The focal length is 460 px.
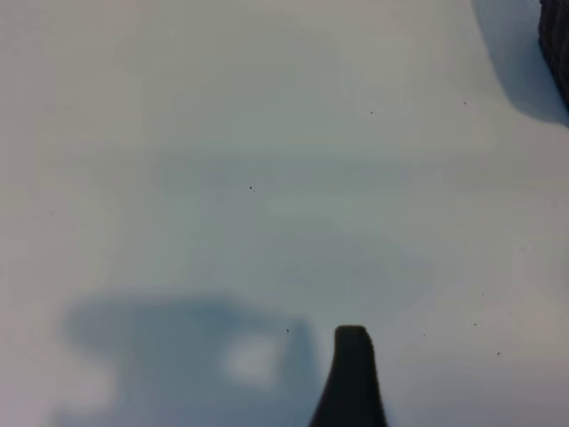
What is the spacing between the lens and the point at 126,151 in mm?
344

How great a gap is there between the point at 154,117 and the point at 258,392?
0.719 ft

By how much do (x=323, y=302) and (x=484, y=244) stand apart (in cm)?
11.4

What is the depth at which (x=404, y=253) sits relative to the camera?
30.2cm

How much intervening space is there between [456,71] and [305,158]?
0.157 metres

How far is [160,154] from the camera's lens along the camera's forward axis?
1.126 ft

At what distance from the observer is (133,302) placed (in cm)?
28.6

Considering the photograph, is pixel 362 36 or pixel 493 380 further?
pixel 362 36

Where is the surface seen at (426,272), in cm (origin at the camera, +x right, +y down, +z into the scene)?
(8.7, 4.5, 29.5)

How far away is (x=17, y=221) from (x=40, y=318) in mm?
75

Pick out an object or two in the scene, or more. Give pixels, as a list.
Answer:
- basket [556, 45]

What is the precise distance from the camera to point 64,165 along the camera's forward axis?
338 millimetres

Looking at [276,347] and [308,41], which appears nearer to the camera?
[276,347]

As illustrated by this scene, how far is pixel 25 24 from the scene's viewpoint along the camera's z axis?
0.416m

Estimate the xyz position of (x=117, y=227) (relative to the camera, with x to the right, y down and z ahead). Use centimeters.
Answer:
(-11.7, 1.7, 31.3)

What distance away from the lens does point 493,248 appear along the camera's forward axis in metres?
0.303

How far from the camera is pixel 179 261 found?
30.0cm
